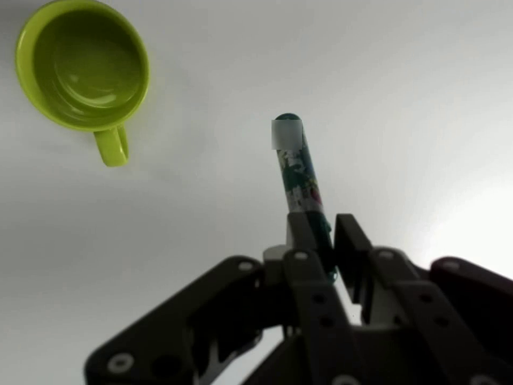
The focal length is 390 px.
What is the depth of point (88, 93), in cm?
34.9
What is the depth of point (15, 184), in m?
0.367
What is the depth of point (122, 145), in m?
0.336
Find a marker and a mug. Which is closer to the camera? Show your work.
Marker: pixel (302, 182), depth ~ 18.8 cm
Mug: pixel (90, 70), depth ~ 34.5 cm
Depths: 18.8 < 34.5
Closer to the camera: marker
